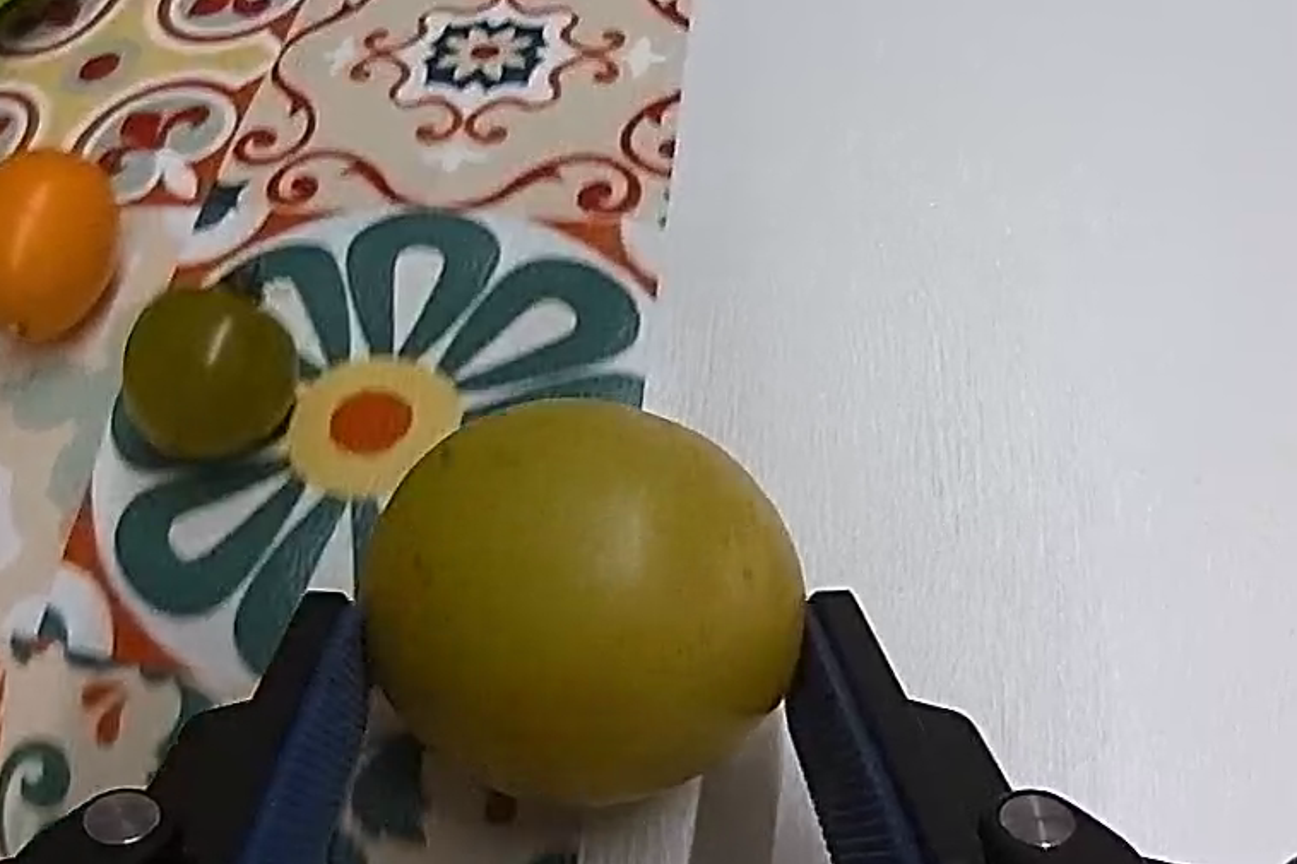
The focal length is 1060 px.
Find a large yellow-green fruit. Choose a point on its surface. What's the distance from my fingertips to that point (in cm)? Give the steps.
Where the fingertips would meet: at (585, 626), depth ≈ 12.9 cm
Large yellow-green fruit: at (575, 580), depth ≈ 10.1 cm
Ahead = object depth − fingertip depth = 10.1 − 12.9 = -2.8 cm
Right of the fingertips ≈ -0.1 cm
Down from the fingertips ≈ -1.3 cm
Distance = √(ahead² + right² + down²) = √((-2.8)² + (-0.1)² + (-1.3)²) = 3.1 cm
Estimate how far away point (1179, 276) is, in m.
0.169
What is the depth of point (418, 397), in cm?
16.9
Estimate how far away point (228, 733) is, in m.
0.088
